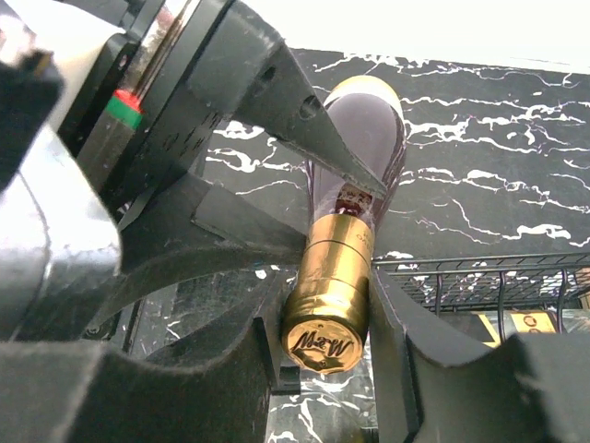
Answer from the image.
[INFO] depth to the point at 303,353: 128 millimeters
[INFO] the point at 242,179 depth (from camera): 410 millimeters
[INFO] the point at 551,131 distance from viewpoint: 408 millimeters
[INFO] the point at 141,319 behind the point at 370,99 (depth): 136 millimeters
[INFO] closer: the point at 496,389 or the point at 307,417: the point at 496,389
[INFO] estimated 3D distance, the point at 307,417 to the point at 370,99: 251 millimeters
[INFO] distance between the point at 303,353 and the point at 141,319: 294 millimeters
